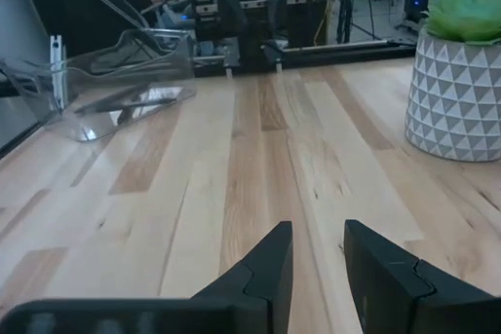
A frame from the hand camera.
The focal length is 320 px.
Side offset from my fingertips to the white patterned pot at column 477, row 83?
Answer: right 17.2 cm
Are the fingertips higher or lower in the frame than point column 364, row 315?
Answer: higher
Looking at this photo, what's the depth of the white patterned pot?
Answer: around 30.6 cm
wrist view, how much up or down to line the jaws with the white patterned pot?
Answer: up 3.3 cm
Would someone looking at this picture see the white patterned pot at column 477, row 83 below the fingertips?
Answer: no
